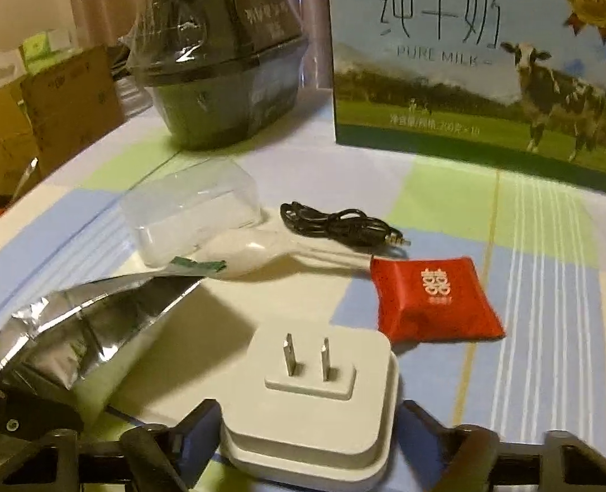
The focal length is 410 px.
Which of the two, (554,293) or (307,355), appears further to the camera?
(554,293)

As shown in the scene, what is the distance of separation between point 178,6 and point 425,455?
1.144ft

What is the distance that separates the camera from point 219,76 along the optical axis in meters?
0.328

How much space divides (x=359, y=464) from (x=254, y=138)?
0.332 metres

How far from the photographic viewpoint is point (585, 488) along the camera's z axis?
53mm

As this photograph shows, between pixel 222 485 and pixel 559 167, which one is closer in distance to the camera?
pixel 222 485

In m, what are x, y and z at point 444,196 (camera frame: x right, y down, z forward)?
(0.102, -0.038, 0.292)

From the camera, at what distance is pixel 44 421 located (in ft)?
0.411

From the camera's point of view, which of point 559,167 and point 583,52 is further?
point 559,167

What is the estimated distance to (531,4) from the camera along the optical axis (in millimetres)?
234

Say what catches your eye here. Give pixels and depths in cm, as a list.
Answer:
- white plug adapter [315,402]: 13.7 cm

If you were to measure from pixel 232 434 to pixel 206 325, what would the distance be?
84 millimetres

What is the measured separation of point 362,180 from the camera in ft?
1.040

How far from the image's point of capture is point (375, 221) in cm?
23.6

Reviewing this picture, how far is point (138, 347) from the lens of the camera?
5.79 inches

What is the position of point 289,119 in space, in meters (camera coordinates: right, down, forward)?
(-0.014, -0.136, 0.435)

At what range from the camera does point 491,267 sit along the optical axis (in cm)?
22.8

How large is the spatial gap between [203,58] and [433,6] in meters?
0.183
